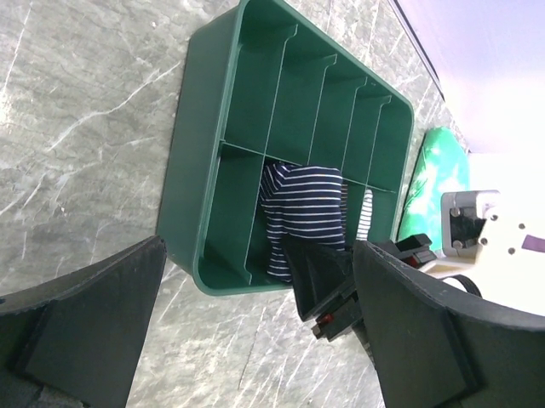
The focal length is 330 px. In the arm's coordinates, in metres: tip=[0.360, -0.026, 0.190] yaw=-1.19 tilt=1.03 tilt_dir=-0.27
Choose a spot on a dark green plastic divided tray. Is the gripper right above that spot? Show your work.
Dark green plastic divided tray: pixel (273, 89)
Spot straight below the gripper: (113, 205)
Error right in the image ≈ 0.115 m
Error up in the image ≈ 0.099 m
Image right, in the arm's axes = (cos(yaw), sin(yaw)) = (cos(-1.19), sin(-1.19)) = (0.372, -0.928)
Image up, in the arm's axes = (-sin(yaw), cos(yaw)) = (0.928, 0.372)
Move = error right * image right + error up * image up = 0.115 * (0.372, -0.928) + 0.099 * (0.928, 0.372) = (0.135, -0.070) m
New position = tip + move = (0.360, -0.026) + (0.135, -0.070) = (0.495, -0.096) m
Length of the move = sqrt(0.135^2 + (-0.070)^2) = 0.152 m
Lined up (within 0.02 m)? 0.152 >= 0.02, so no
